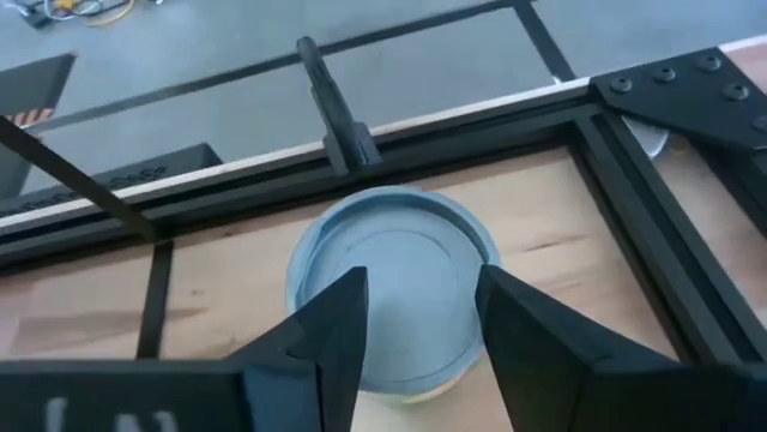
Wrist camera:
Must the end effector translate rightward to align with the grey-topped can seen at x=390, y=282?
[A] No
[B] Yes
[A] No

